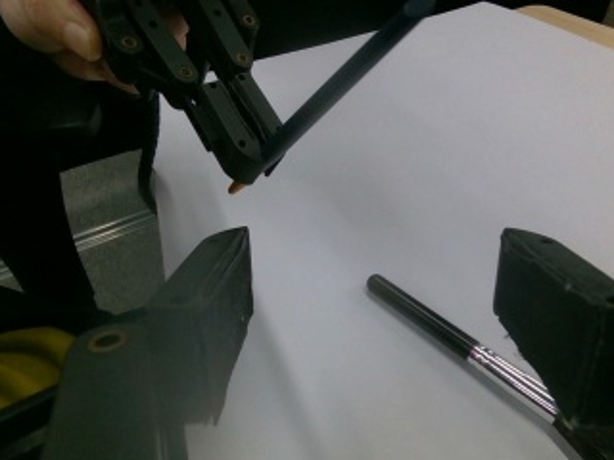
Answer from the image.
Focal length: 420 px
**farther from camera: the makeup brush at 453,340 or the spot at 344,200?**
Looks like the spot at 344,200.

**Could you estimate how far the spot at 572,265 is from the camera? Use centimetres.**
It's 7.6cm away.

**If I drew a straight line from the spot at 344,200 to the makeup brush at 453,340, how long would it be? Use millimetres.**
I get 143mm.

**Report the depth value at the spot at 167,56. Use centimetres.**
Estimated at 16.3cm.

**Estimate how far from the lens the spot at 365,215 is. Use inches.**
Close to 12.0in.

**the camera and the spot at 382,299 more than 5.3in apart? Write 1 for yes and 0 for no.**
1

